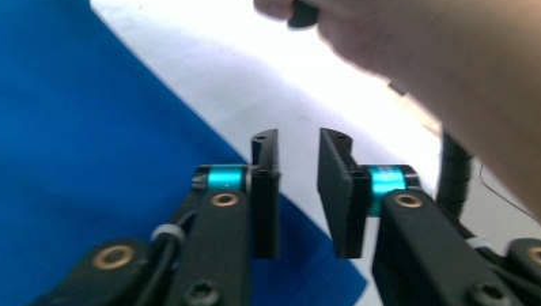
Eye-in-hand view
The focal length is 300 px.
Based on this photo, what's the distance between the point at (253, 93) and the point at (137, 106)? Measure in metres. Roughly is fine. It comes to 0.08m.
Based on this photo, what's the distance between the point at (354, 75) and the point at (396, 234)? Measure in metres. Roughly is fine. It comes to 0.23m.
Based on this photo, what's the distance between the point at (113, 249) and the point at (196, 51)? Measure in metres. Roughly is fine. It comes to 0.17m.
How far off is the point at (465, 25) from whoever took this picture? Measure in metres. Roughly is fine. I'd say 0.11m.
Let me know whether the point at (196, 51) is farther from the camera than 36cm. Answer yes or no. No.
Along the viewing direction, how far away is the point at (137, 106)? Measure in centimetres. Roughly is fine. Roughly 15cm from the viewpoint.
